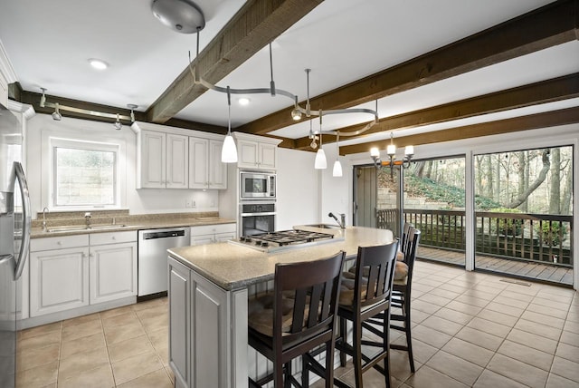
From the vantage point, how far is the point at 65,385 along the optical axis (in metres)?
1.99

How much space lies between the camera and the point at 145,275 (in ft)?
11.5

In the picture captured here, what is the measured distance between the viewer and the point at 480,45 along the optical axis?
197cm

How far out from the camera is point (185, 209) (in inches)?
173

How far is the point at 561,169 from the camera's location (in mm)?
4371

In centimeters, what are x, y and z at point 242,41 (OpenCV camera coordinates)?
(-29, -96, 175)

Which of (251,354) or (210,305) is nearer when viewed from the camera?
(210,305)

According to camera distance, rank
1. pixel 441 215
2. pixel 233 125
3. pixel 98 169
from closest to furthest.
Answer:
pixel 98 169 → pixel 233 125 → pixel 441 215

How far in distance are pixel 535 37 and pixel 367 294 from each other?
1.91 meters

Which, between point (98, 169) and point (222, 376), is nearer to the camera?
point (222, 376)

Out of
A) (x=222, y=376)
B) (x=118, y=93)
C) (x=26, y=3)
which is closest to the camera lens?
(x=222, y=376)

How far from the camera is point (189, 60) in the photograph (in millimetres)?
2227

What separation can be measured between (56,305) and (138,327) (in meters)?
0.95

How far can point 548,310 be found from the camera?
325 cm

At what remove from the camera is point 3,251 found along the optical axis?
5.15ft

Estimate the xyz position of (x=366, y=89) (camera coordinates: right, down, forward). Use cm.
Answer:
(75, -102, 270)

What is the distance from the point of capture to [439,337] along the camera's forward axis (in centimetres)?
266

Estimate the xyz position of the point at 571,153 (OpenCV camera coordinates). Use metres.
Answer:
(4.20, -0.60, 4.14)

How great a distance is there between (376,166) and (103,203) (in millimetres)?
4126

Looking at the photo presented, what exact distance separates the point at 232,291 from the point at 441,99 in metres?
3.36

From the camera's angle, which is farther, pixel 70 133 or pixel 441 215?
pixel 441 215

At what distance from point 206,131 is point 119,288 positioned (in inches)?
98.9

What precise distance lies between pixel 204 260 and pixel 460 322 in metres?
2.84
